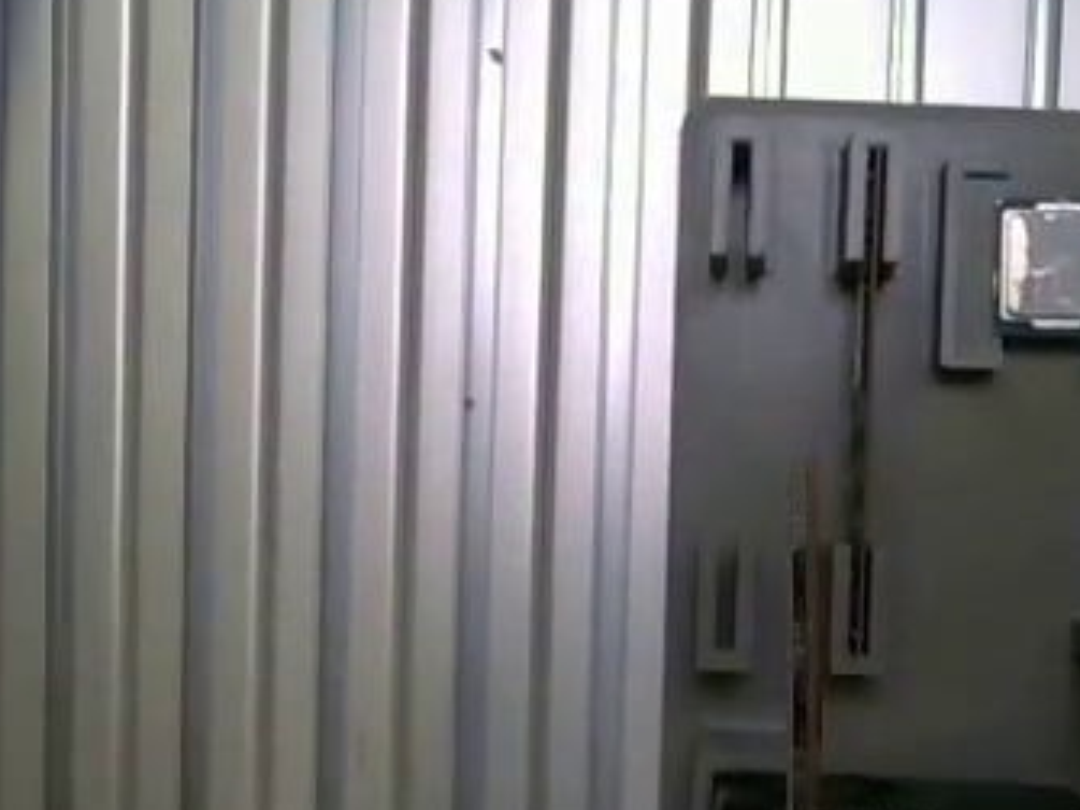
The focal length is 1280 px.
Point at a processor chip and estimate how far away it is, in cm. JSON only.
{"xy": [1065, 246], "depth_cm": 34.4}
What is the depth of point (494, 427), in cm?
36.4
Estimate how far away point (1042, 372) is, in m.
0.356
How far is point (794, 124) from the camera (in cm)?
35.1
